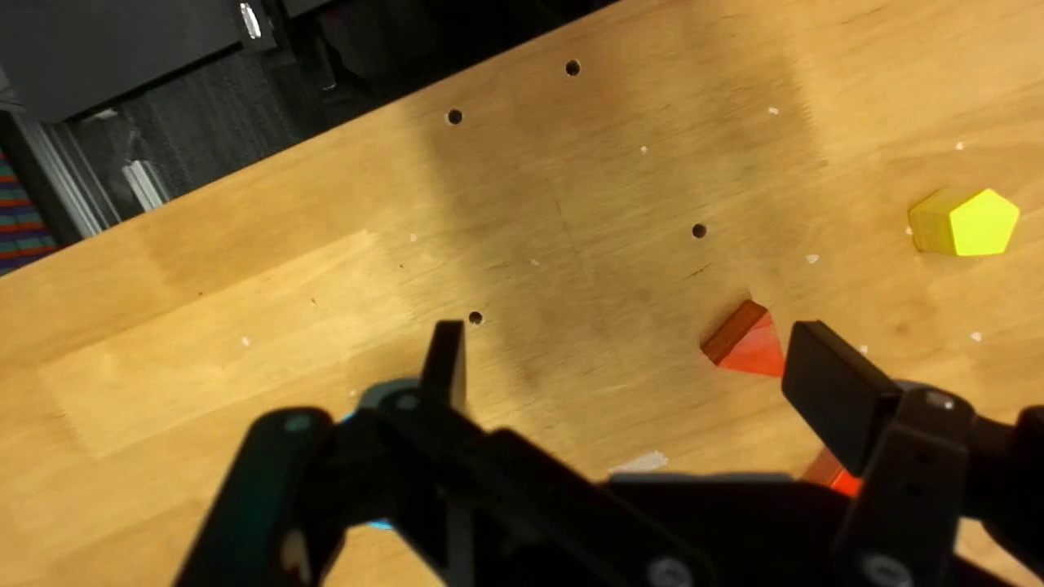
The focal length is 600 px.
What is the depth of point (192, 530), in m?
0.447
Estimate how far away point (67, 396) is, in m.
0.431
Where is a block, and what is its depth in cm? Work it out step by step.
Pixel: (962, 221)
Endpoints: (963, 255), (964, 192)
Apparent size = sqrt((964 - 963)**2 + (255 - 192)**2) = 63 px
Actual size ~ 3.8 cm
Depth = focal length * actual size / apparent size = 600 * 3.8 / 63 = 36.2 cm
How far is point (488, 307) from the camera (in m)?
0.409
